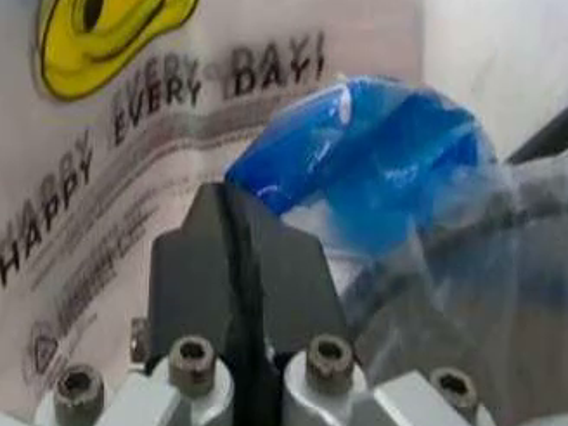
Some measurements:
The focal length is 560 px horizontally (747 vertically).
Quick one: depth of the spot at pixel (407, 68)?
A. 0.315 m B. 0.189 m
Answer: A. 0.315 m
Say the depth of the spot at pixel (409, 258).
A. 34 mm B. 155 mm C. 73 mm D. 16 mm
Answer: B. 155 mm
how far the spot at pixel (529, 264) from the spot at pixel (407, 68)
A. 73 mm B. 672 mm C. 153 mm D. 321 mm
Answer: C. 153 mm
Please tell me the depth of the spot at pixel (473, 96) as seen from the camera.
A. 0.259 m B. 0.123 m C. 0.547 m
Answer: C. 0.547 m
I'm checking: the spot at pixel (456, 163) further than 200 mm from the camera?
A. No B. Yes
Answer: A. No
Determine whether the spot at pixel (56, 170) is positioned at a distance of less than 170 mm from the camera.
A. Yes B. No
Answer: B. No
